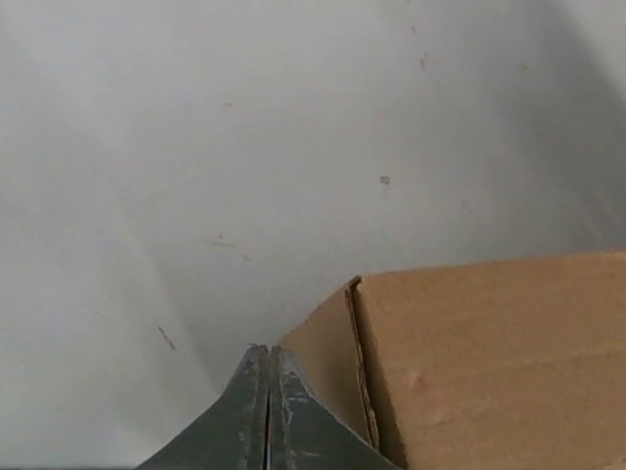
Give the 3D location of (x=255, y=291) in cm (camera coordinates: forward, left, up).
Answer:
(21.7, 2.1, -2.0)

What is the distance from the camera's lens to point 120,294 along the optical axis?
20.1cm

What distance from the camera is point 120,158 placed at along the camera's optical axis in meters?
0.21

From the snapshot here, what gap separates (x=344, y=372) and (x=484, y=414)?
1.28 inches

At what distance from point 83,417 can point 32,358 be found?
1.00 inches

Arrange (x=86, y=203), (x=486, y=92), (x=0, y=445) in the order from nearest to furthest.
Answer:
(x=0, y=445) → (x=86, y=203) → (x=486, y=92)

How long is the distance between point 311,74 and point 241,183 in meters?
0.06

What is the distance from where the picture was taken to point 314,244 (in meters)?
0.23

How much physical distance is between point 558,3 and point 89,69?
0.713 feet

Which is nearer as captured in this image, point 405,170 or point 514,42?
point 405,170

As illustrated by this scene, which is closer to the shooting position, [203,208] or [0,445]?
[0,445]

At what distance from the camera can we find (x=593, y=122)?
28.6 cm

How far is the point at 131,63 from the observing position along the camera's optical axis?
22.2cm

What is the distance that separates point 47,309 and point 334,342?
0.10 metres

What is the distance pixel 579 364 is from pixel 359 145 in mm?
128

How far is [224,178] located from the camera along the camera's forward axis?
8.78 inches

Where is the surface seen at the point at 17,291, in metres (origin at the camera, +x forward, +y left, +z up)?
(0.191, 0.097, -0.018)

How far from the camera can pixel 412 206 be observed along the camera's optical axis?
243mm

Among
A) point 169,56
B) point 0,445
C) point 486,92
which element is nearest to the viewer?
point 0,445

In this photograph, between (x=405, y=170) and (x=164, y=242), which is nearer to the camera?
(x=164, y=242)

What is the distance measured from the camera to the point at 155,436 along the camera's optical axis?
0.636 feet

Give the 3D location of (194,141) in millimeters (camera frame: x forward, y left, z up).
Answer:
(223, 44, 34)

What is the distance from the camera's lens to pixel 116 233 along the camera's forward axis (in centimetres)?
20.6
